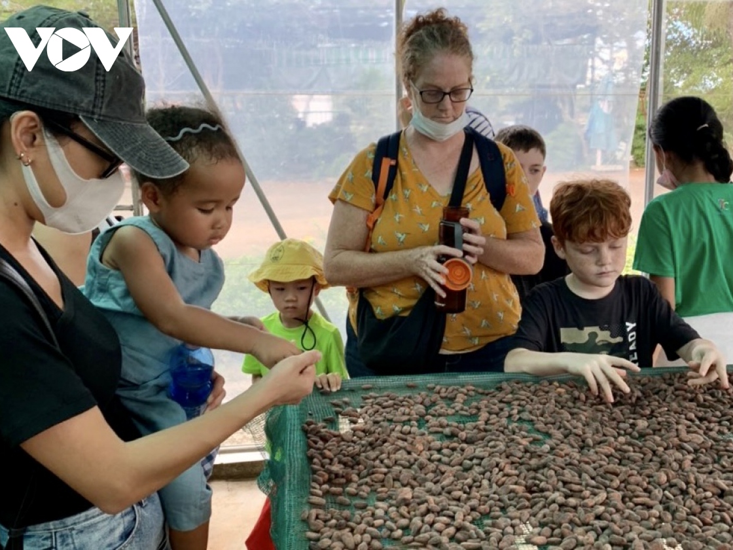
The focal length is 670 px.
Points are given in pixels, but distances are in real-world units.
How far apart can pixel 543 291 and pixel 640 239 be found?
65cm

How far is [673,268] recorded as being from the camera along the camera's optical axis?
7.66ft

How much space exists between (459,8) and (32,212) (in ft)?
8.98

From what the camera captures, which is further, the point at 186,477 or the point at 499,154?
the point at 499,154

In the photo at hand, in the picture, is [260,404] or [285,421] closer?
[260,404]

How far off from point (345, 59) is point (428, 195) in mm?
1590

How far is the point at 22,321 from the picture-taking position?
91 centimetres

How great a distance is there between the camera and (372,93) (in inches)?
132

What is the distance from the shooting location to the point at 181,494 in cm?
149

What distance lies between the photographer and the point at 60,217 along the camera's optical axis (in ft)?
3.51

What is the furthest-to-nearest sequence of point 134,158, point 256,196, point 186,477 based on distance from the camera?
point 256,196
point 186,477
point 134,158

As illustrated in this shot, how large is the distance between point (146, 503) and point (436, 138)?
1.27 metres

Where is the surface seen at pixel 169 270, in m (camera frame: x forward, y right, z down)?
(1.57, -0.46, -0.01)

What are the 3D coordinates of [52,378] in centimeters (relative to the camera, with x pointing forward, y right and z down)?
(92, -43, 14)

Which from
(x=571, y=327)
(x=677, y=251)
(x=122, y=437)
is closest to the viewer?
(x=122, y=437)

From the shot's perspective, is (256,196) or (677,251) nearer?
(677,251)

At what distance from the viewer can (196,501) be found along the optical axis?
151 cm

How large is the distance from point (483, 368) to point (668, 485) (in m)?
0.73

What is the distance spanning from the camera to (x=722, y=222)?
7.74 ft

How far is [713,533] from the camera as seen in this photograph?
1.16 metres

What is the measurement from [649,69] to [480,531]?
3080 millimetres

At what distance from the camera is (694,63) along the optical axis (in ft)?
12.4

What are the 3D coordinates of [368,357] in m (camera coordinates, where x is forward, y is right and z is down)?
(2.01, 0.01, 0.25)
